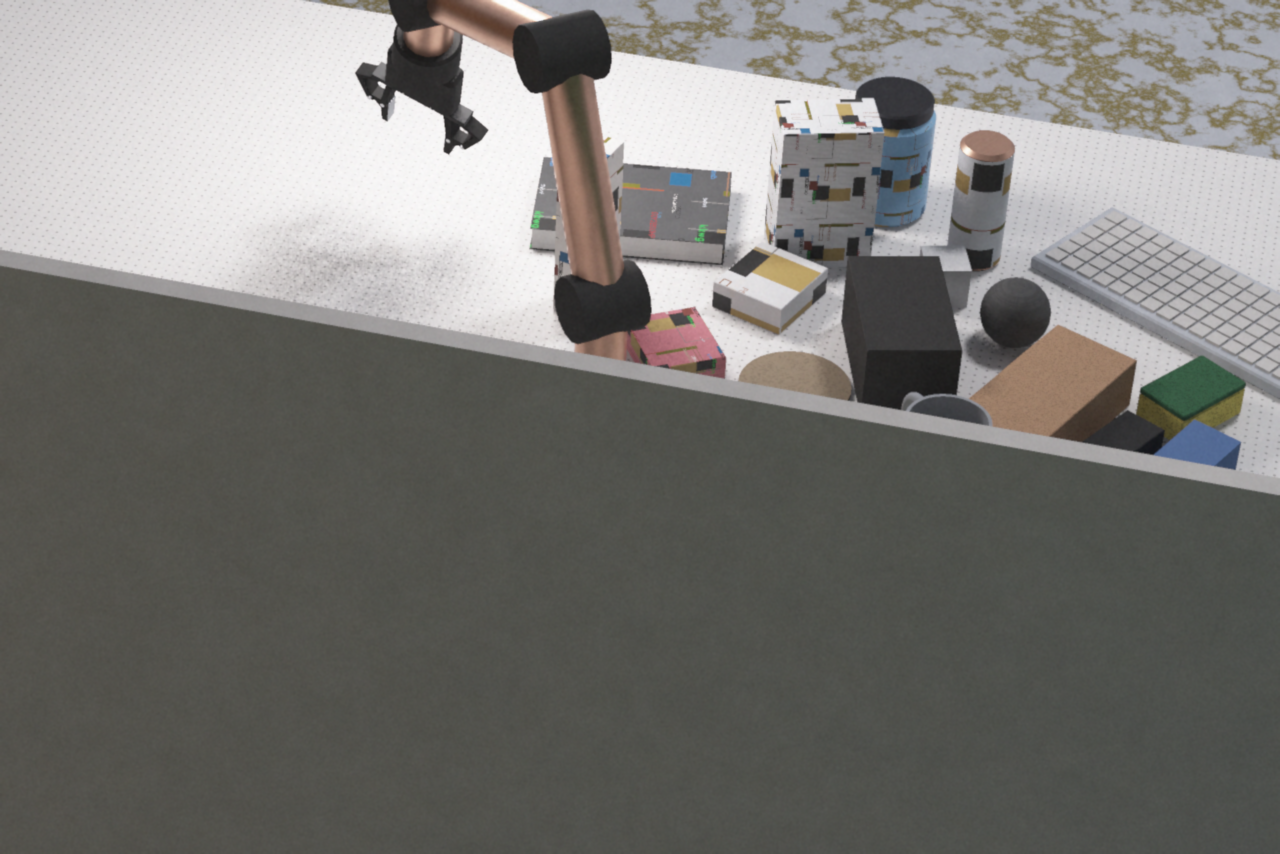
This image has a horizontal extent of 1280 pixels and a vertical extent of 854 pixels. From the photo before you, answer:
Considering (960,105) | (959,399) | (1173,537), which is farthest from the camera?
(960,105)

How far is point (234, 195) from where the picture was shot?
10.637ft

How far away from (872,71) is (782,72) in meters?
0.14

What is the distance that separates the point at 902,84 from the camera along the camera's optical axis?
3.22 m

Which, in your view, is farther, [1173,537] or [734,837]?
[734,837]

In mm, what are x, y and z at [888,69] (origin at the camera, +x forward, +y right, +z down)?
(4900, 371, -533)

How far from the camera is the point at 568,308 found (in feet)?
9.37

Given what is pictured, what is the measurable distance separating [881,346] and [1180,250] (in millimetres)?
412

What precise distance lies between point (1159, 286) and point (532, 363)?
946 mm

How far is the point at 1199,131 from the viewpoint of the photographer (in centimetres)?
480.2

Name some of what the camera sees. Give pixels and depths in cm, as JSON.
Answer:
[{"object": "ball", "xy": [1015, 312], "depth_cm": 305.3}, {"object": "book", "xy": [654, 213], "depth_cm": 320.6}]

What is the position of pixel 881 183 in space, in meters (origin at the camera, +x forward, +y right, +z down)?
(3.213, 0.236, -0.238)

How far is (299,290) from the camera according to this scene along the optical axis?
3.12 meters

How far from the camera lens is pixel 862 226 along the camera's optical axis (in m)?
3.16

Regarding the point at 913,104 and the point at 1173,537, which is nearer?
the point at 1173,537

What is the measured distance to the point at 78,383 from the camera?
2.54 meters

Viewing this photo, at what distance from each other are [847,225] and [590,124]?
429mm

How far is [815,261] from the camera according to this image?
10.438 ft
